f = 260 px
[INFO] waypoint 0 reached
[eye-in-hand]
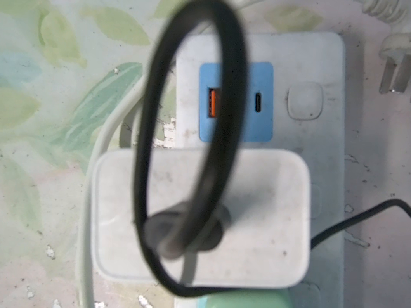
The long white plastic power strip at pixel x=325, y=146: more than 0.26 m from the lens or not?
No
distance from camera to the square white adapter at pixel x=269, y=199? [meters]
0.060
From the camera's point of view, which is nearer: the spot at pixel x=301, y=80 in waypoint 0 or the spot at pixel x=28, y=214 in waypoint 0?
spot at pixel x=301, y=80 in waypoint 0
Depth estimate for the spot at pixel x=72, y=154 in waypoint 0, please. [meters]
0.171
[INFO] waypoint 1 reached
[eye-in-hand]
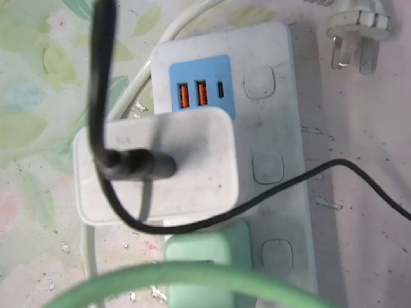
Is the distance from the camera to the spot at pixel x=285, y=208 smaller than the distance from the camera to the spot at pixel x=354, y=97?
Yes
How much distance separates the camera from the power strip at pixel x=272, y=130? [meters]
0.133
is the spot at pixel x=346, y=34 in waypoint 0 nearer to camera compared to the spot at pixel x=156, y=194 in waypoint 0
No
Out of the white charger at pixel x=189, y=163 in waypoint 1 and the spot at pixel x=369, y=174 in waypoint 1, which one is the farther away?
spot at pixel x=369, y=174 in waypoint 1
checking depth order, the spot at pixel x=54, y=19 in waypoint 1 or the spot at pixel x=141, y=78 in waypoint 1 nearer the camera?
spot at pixel x=141, y=78 in waypoint 1
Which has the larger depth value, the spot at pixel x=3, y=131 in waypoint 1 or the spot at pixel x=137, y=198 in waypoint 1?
spot at pixel x=3, y=131 in waypoint 1
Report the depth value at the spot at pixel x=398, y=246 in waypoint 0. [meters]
0.126
